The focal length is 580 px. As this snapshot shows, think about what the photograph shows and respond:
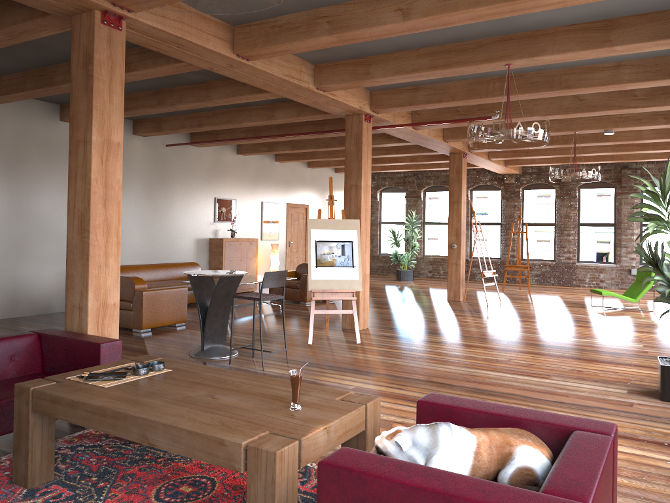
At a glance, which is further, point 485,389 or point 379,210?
point 379,210

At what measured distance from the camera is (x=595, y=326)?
9009 mm

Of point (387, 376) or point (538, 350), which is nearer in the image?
point (387, 376)

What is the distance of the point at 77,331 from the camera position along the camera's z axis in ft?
14.8

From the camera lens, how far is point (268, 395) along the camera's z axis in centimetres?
298

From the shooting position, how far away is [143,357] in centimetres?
379

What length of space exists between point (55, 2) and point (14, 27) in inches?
38.5

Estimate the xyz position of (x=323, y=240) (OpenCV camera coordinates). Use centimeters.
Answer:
(-15, 21, 753)

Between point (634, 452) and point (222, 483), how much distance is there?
2629 millimetres

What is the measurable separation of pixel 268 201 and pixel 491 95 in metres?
7.93

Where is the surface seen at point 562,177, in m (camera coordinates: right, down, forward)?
(3.68, -0.76, 9.37)

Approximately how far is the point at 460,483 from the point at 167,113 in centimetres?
923

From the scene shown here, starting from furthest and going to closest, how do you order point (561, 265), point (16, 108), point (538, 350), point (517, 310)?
1. point (561, 265)
2. point (517, 310)
3. point (16, 108)
4. point (538, 350)

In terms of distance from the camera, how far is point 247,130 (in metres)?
11.2

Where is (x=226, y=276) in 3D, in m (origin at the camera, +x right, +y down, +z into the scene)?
(-1.18, 0.56, 6.31)

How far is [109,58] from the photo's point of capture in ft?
15.0

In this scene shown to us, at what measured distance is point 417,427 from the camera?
7.72 ft

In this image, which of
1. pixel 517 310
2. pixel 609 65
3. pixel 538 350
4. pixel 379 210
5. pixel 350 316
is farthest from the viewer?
pixel 379 210

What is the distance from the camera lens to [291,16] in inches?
210

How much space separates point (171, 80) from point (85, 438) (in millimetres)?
5229

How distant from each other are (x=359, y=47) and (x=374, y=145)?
5319 mm

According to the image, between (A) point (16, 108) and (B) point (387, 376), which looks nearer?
(B) point (387, 376)

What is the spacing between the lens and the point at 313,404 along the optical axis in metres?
2.84
